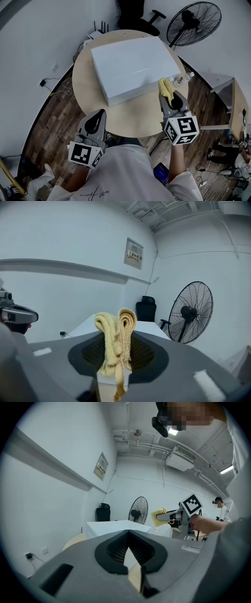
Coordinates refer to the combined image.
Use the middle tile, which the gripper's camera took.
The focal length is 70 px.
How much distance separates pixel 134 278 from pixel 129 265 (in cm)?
25.6

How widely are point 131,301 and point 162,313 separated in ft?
2.482

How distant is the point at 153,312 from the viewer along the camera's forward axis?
155.5 cm

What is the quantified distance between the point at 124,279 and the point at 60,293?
114.2 centimetres

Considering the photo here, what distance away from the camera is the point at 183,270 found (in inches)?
43.56

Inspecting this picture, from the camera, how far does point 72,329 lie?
974 millimetres

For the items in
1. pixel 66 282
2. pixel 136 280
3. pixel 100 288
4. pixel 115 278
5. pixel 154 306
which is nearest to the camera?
pixel 66 282

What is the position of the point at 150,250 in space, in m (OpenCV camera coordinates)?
(0.646, -1.233, 1.447)

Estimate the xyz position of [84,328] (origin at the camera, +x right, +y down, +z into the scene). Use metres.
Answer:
(-0.188, 0.129, 0.289)

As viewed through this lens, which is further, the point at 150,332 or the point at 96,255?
the point at 96,255

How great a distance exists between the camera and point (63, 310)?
850mm

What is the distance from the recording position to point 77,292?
934 millimetres

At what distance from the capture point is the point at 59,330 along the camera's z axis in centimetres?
83.4

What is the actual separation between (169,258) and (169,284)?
24.31 inches

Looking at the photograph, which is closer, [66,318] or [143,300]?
[66,318]

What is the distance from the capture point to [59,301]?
79.8cm

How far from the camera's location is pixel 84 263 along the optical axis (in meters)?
0.791
